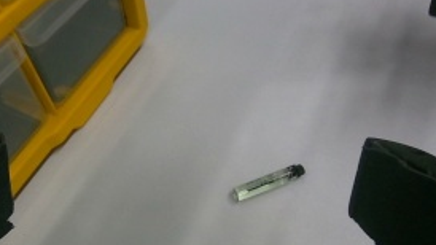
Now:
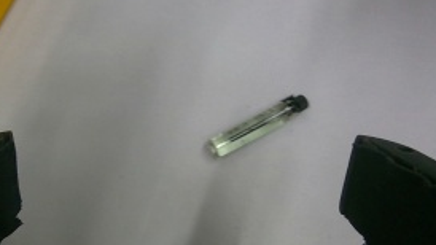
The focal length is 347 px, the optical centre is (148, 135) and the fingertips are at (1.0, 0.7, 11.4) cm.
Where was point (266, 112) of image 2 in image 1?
[274, 173]
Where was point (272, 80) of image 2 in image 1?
[282, 154]
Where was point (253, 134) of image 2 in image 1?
[265, 187]
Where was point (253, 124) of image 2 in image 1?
[265, 180]
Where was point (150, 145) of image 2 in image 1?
[191, 189]
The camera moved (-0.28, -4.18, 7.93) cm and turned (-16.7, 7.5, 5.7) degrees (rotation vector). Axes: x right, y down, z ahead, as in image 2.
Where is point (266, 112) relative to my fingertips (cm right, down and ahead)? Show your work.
In image 1: (274, 173)
Lens distortion: small
With the camera's turn undone = (274, 173) rotated by (16.7, -7.5, -5.7) degrees = (224, 61)
Parallax in y = 61 - 112 = -51 px
Pixels from centre = 61 - 135 = -74 px
Depth = (focal length * move down - pixels from centre * move ahead) / parallax = (347 * (-4.18) - (-74) * 7.93) / (-51) = (-1450.46 - (-586.82)) / (-51) = -863.64 / (-51) = 16.9 cm
Right of the camera = (x - centre x) * depth / focal length = (266 - 148) * 16.9 / 347 = 5.7 cm
Down from the camera = (y - centre y) * depth / focal length = (112 - 135) * 16.9 / 347 = -1.1 cm
Offset = (right, down, depth) - fingertips = (5.7, -1.1, 16.9) - (1.0, 0.7, 11.4) = (4.7, -1.8, 5.5) cm
If I closed now, would that point be between the fingertips? no
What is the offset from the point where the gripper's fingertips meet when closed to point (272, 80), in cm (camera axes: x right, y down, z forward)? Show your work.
In image 1: (282, 154)
Lens distortion: small
With the camera's turn undone = (282, 154) rotated by (16.7, -7.5, -5.7) degrees = (231, 41)
Parallax in x = 231 - 272 = -41 px
Pixels from centre = 231 - 148 = 83 px
Depth = (focal length * move right - pixels from centre * move ahead) / parallax = (347 * (-0.28) - 83 * 7.93) / (-41) = (-97.16 - 658.19) / (-41) = -755.35 / (-41) = 18.4 cm
Right of the camera: about 6.7 cm
Down from the camera: about -3.0 cm
Offset = (right, down, depth) - fingertips = (6.7, -3.0, 18.4) - (1.0, 0.7, 11.4) = (5.7, -3.7, 7.0) cm
If I closed now, would that point be between the fingertips? no
